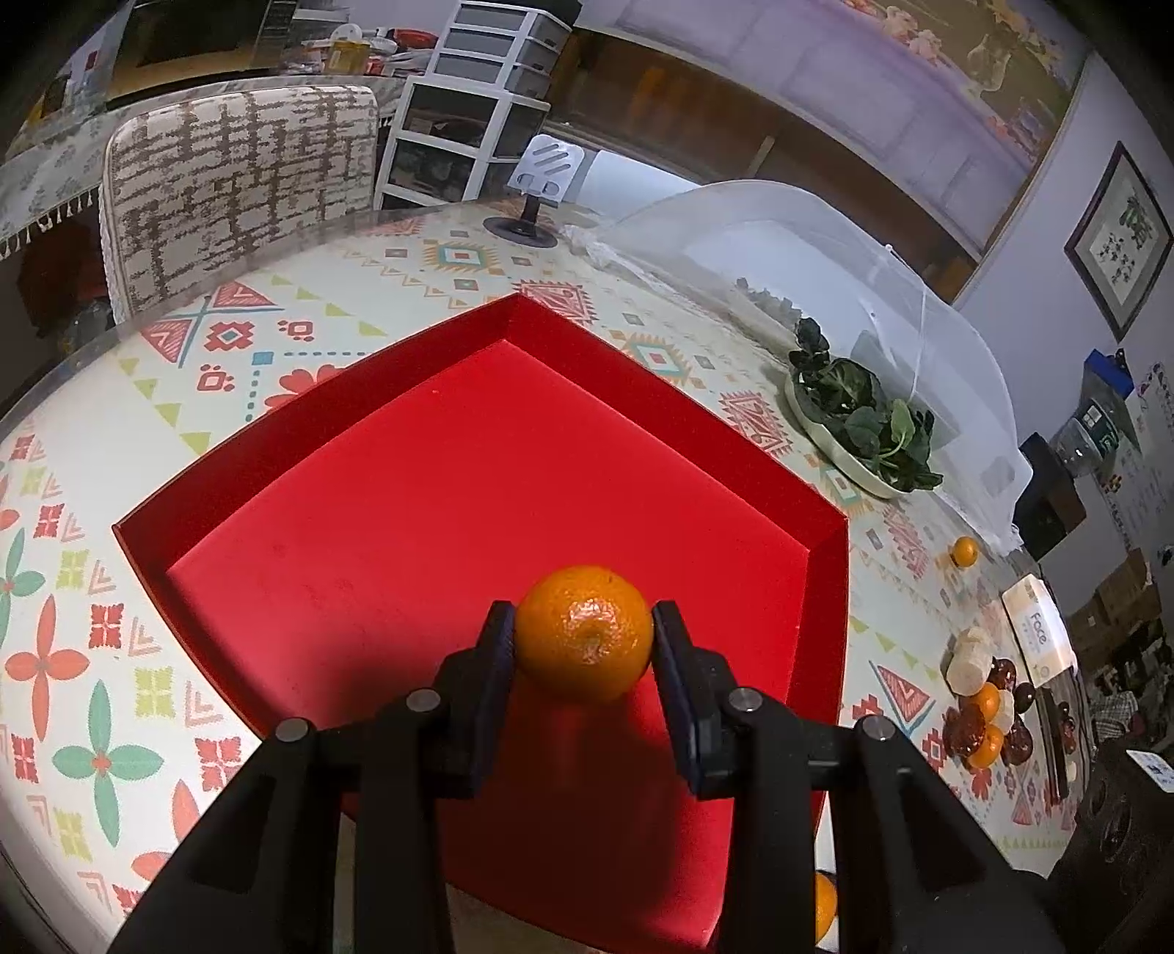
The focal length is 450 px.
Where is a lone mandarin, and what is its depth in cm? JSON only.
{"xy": [964, 551], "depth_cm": 34.8}
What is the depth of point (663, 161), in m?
1.20
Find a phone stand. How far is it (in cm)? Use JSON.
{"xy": [539, 191], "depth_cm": 36.7}
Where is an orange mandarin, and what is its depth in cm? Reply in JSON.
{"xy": [582, 630], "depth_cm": 10.3}
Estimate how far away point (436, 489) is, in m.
0.18
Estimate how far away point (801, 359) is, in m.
0.37
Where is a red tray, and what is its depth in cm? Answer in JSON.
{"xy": [308, 410], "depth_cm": 14.5}
